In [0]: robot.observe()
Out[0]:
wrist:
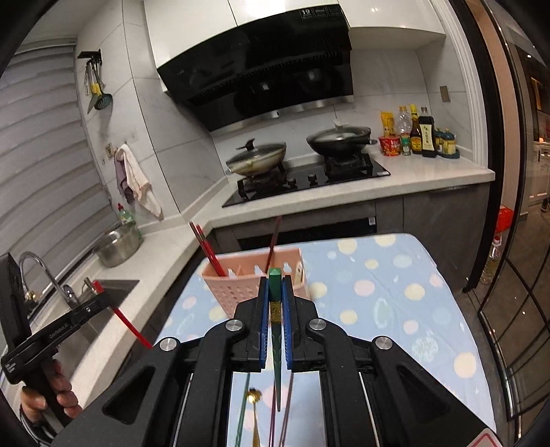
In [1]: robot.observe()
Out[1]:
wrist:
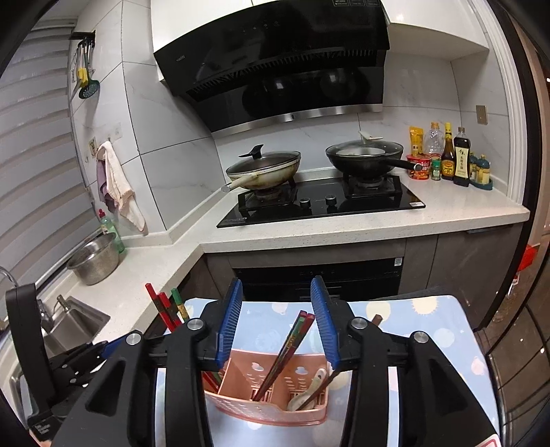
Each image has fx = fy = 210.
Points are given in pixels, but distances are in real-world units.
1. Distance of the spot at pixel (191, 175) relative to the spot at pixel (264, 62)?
586 mm.
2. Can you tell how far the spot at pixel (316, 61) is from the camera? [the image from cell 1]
627 mm.
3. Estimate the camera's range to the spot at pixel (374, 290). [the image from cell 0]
409 mm.
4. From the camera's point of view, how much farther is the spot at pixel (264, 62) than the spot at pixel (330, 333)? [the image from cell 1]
527 mm.
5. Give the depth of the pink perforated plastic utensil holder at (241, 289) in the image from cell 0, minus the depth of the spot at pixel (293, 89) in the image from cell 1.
-425 mm.
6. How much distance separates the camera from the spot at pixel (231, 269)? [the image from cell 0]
424 mm.
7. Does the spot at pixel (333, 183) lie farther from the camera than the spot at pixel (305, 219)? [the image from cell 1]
Yes.
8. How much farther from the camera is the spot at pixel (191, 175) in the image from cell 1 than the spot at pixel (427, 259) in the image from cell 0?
474 mm.
